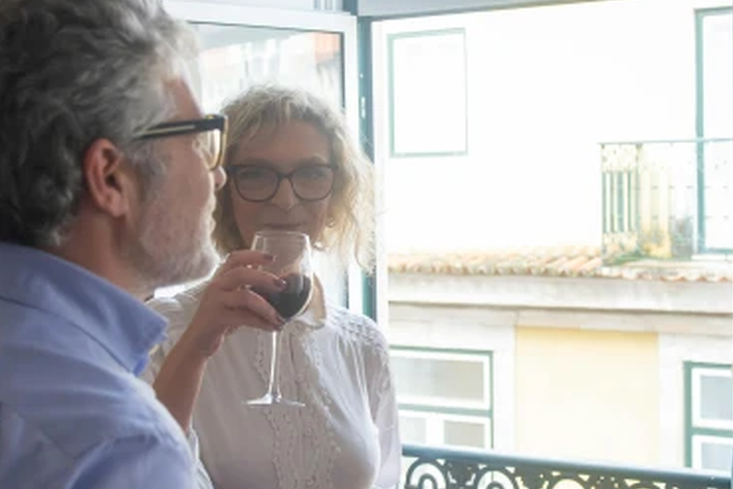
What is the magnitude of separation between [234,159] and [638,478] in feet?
5.09

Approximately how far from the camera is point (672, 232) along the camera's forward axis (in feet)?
17.0

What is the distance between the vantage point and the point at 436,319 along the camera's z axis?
7.98 metres

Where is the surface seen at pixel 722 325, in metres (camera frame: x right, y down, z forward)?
(1.89, 0.43, 7.07)

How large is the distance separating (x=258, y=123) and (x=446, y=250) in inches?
196

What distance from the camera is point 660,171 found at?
492 cm

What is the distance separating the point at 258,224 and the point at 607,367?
538 cm

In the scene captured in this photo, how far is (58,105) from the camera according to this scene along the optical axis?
48.5 inches

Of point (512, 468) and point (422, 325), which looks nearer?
point (512, 468)

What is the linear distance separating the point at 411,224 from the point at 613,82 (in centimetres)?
99

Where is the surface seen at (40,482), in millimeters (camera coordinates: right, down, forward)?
(-254, 187, 1080)

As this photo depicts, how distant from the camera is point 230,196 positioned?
2.34 m

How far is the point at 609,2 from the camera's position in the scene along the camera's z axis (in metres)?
3.75

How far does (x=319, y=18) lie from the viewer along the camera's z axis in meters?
4.10

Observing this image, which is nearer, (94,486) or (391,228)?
(94,486)

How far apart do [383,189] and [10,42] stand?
3.00 m

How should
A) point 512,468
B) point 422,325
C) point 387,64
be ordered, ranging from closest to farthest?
1. point 512,468
2. point 387,64
3. point 422,325

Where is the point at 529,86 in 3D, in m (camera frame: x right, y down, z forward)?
(0.67, -0.64, 5.52)

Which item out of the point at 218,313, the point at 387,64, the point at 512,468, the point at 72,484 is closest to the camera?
the point at 72,484

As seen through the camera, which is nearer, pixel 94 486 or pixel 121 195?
pixel 94 486

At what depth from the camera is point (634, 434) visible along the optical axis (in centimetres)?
755

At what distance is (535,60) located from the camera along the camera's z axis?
5556mm

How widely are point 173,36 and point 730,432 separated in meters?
3.81
